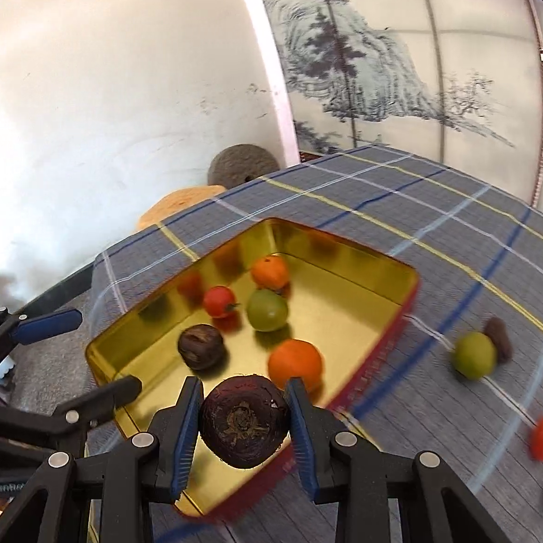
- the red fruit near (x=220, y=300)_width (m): 0.031
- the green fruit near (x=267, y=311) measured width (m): 0.035
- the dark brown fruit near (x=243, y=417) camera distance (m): 0.098
